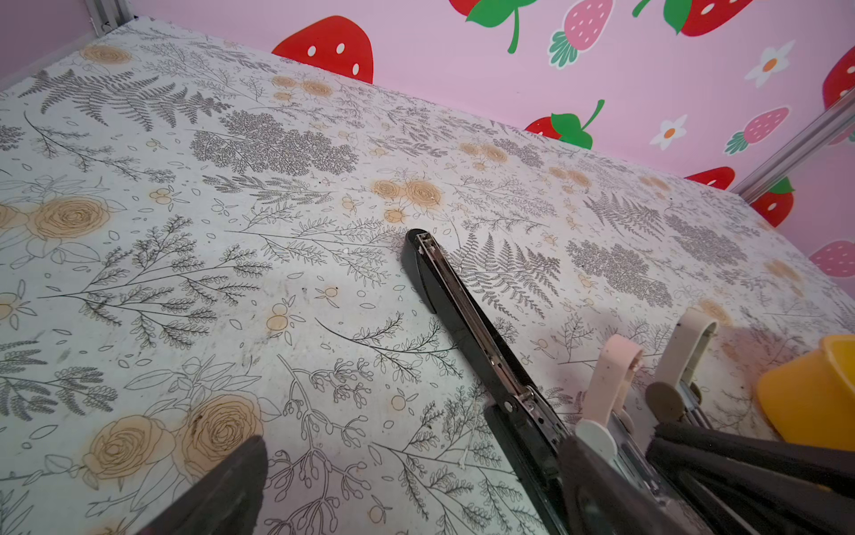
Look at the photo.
Q: Determine the axial distance between the fingertips and the black stapler at column 462, row 314.
A: Around 11.7 cm forward.
Q: Is the closest approach of the TCP's axis to the black stapler at column 462, row 314 within 3 cm? (Y/N)
A: N
